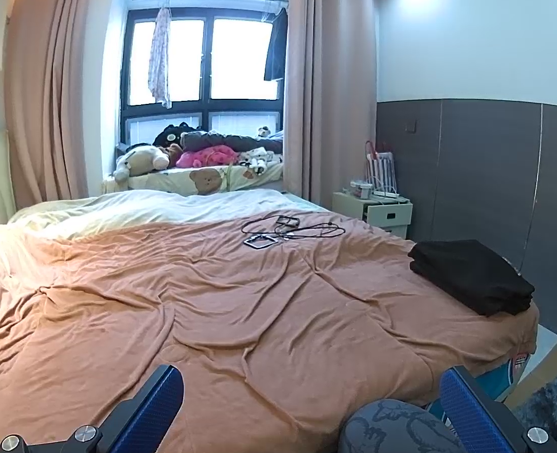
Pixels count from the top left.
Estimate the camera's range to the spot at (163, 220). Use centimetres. 122.7 centimetres
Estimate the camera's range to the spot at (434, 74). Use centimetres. 170.0 centimetres
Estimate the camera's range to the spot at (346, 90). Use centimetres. 201.8 centimetres
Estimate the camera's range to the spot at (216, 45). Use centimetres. 250.5 centimetres
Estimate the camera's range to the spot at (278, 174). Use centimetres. 211.1 centimetres
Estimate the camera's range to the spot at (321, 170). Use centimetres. 209.9 centimetres
